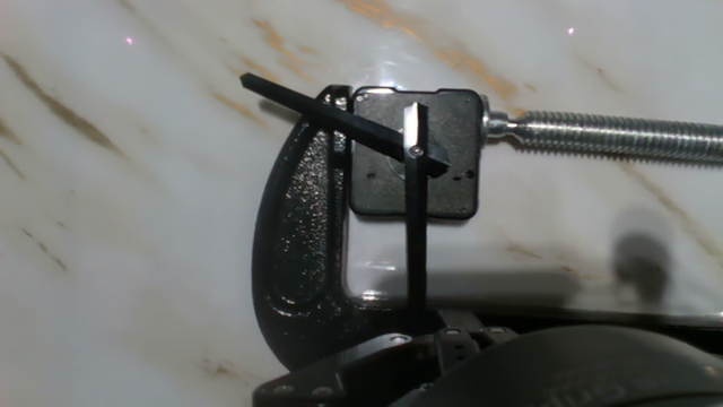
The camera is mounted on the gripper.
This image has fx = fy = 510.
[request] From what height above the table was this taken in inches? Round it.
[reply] 10 in
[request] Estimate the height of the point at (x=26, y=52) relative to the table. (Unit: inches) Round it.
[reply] 0 in
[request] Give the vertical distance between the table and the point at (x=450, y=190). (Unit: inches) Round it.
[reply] 1 in
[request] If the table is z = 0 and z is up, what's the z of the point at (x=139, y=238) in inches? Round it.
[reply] 0 in
